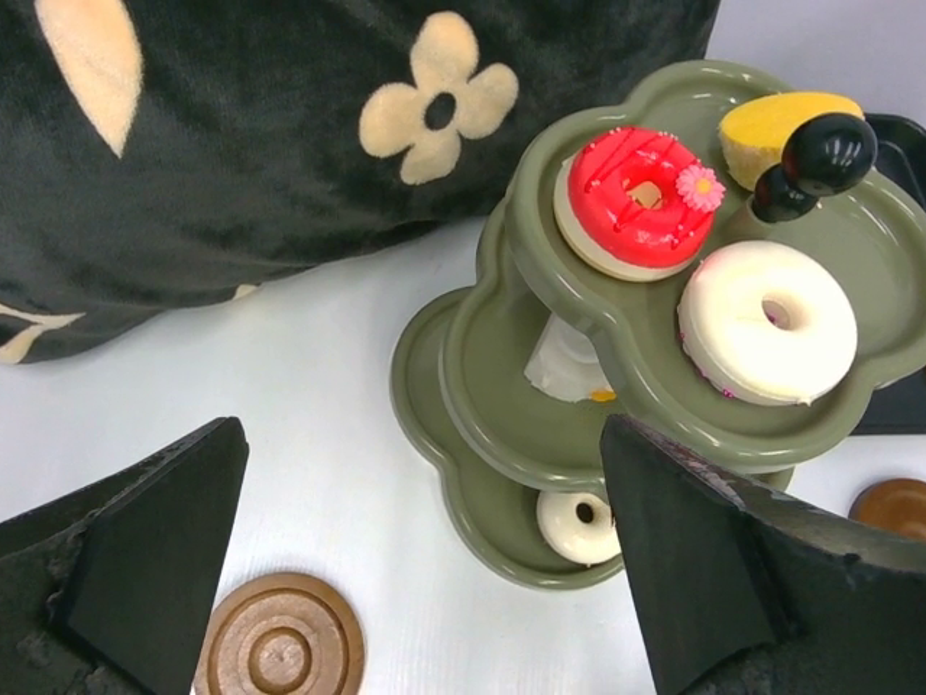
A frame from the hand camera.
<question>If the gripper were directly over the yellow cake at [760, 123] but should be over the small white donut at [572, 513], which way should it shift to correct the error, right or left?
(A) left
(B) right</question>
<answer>A</answer>
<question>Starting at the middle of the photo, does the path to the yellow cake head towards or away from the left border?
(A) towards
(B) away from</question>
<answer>B</answer>
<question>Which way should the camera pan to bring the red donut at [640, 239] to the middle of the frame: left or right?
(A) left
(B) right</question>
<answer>B</answer>
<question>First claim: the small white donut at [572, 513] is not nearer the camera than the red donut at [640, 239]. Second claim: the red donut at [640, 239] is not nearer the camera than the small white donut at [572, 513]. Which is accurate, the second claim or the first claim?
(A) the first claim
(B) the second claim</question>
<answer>A</answer>
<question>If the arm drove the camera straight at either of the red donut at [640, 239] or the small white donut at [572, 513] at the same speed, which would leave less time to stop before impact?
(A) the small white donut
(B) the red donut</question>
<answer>B</answer>
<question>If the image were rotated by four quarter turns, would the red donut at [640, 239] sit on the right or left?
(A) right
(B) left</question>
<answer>A</answer>
